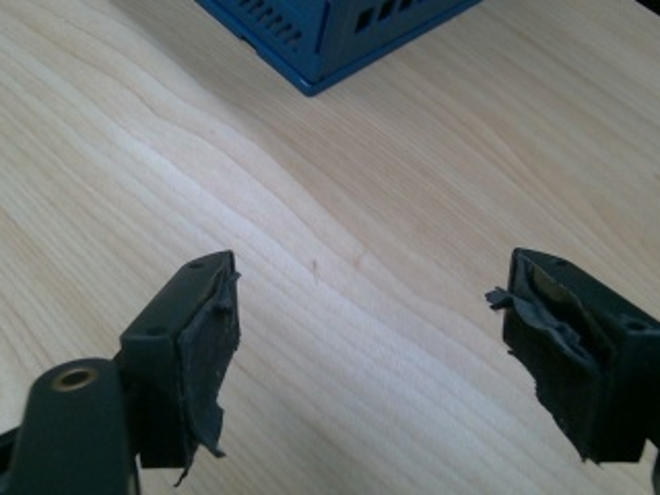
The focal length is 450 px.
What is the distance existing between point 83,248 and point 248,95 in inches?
4.01

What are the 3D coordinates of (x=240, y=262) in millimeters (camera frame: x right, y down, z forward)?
(-34, 6, 169)

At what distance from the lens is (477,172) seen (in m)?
0.221

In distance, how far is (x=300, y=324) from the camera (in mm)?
162

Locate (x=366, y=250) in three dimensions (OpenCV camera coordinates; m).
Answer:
(0.015, 0.001, 0.184)

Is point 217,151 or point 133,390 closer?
point 133,390

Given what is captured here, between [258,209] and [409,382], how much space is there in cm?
8.9

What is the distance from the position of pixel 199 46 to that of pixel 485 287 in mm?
177

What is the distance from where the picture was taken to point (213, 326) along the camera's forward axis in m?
0.082

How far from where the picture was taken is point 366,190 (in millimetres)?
200

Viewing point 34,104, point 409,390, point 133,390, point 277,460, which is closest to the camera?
point 133,390

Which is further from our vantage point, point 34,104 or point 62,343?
point 34,104

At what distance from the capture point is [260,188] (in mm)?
188

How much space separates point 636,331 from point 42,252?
170mm

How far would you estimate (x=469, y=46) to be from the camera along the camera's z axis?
273mm

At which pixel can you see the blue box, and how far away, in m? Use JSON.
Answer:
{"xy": [333, 42], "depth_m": 0.201}

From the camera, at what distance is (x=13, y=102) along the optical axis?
0.181 meters

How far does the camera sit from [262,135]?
0.663ft
